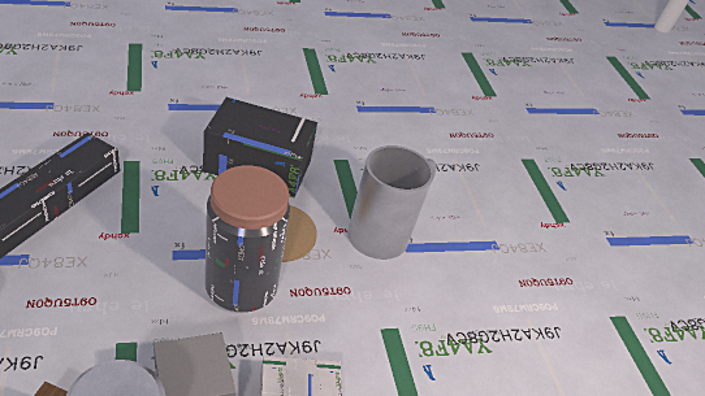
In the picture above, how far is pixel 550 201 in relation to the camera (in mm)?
826

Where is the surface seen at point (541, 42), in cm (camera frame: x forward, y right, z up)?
(112.3, 30.9, 25.6)

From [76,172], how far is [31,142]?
116 mm

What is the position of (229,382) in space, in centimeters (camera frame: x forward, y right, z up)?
(49.6, -9.8, -14.7)

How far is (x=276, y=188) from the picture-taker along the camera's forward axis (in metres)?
0.56

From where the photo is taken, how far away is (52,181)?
647 mm

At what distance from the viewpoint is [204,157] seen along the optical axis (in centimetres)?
73.4

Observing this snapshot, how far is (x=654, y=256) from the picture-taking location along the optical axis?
78.8 centimetres

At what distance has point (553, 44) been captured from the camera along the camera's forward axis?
3.684 feet

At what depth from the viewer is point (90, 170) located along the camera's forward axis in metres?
0.67

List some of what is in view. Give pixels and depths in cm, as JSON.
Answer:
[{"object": "mug", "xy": [386, 205], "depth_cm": 64.8}, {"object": "jar", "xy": [245, 236], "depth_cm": 53.5}, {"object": "box", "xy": [39, 195], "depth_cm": 62.9}]

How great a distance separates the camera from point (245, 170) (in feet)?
1.85
